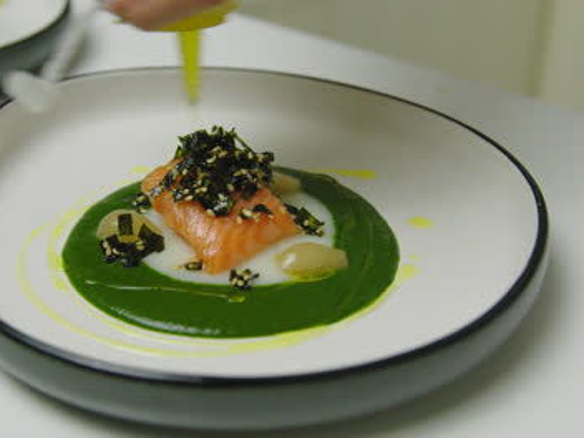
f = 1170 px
Q1. Distance of the crispy herb garnish at (214, 171) from the lens?
A1. 52cm

Q2. Is the salmon fillet at (223, 229) out past 70cm from the camera?
A2. no

Q3. camera to the green sauce pool at (231, 302) distance pls
A3. 47cm

Q4. Along the viewing direction, how far away is pixel (311, 302)?
A4. 47cm

